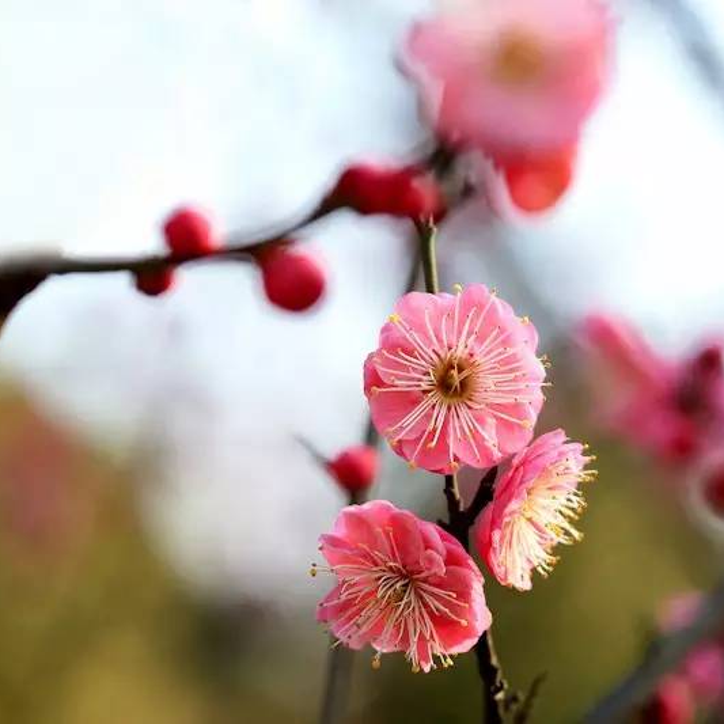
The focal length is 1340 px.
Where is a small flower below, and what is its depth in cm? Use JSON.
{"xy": [401, 586], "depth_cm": 17.7}
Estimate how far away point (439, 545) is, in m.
0.17
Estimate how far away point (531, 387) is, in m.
0.18
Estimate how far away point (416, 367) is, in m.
0.18
